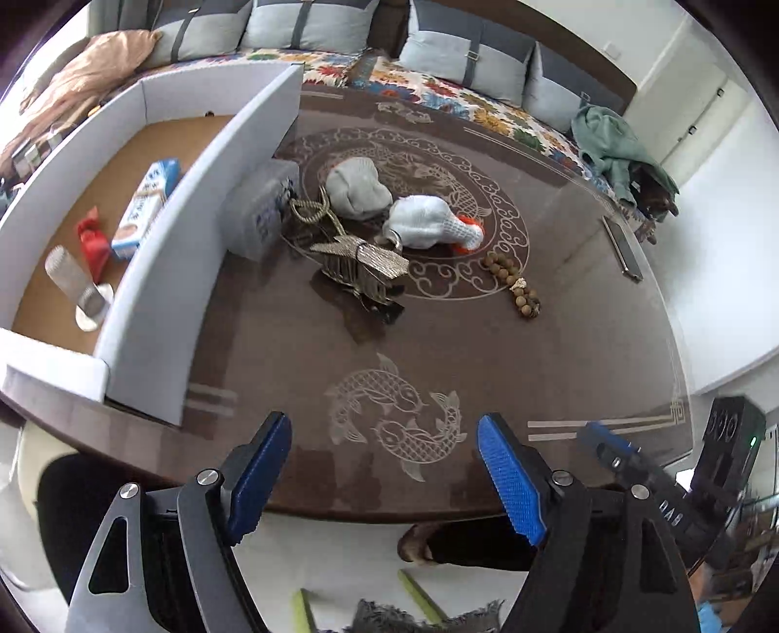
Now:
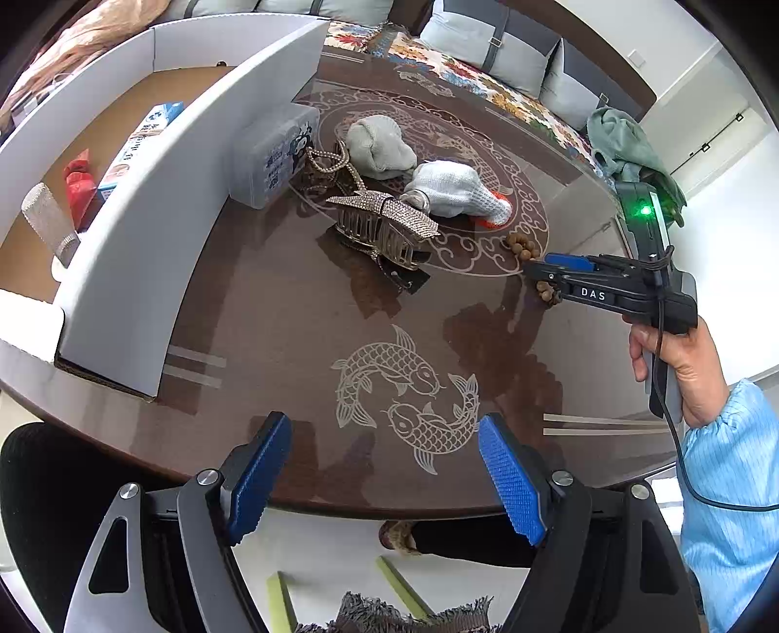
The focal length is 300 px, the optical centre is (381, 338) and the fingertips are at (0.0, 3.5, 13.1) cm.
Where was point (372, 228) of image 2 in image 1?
[352, 270]
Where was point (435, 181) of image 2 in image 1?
[407, 218]
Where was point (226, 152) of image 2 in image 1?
[221, 214]
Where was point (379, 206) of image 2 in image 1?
[354, 252]
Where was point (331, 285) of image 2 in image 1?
[324, 321]
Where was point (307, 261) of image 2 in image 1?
[301, 301]
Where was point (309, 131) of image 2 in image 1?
[291, 185]
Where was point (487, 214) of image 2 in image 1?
[460, 241]
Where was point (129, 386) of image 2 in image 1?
[157, 417]
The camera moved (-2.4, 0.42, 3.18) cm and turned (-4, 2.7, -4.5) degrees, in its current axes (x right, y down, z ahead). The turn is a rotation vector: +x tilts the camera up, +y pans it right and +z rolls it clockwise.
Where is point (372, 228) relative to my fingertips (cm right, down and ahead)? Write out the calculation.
Same point in image 1: (352, 270)
Lens distortion: small
Without the rotation = (352, 270) rotated by (4, -2.7, 4.5) degrees = (343, 244)
Parallax in x = 343 - 372 = -29 px
Pixels from centre = 343 - 381 = -38 px
Depth = (focal length × move right - pixels from centre × move ahead) / parallax = (300 × (-2.4) - (-38) × 3.18) / (-29) = (-720 - (-120.84)) / (-29) = -599.16 / (-29) = 20.7 cm
Right of the camera ≈ -0.6 cm
Down from the camera ≈ -7.9 cm
Offset = (right, down, depth) - fingertips = (-0.6, -7.9, 20.7) - (0.0, 3.5, 13.1) = (-0.6, -11.4, 7.6) cm
If I closed now, would that point be between the fingertips? no
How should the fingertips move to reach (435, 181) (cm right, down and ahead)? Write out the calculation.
Same point in image 1: (407, 218)
Lens distortion: too large to triangulate
Estimated depth ≈ 23.2 cm
Right of the camera ≈ 4.7 cm
Down from the camera ≈ -13.6 cm
Offset = (right, down, depth) - fingertips = (4.7, -13.6, 23.2) - (0.0, 3.5, 13.1) = (4.7, -17.1, 10.1) cm
If I closed now, would that point be between the fingertips? no
